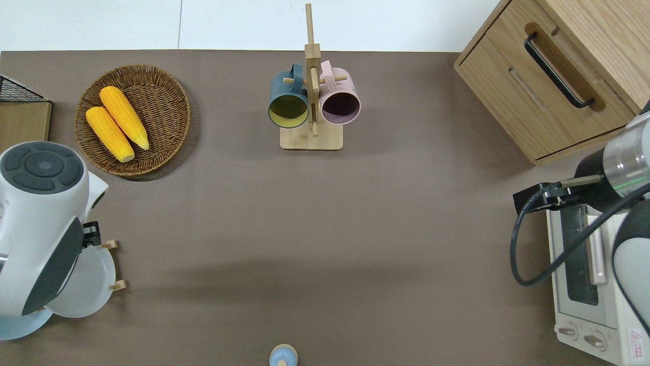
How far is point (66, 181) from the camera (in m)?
0.36
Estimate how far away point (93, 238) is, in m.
0.58
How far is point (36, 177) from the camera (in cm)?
34.8
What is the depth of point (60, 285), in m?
0.37
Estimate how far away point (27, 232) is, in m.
0.34
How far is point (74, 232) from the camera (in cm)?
38.9
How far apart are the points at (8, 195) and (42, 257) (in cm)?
6.8
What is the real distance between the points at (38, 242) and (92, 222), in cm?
24.6
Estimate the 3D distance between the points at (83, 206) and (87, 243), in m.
0.24
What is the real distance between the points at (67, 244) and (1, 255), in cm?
5.4
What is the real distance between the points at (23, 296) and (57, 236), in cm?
6.2
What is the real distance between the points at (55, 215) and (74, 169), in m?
0.05
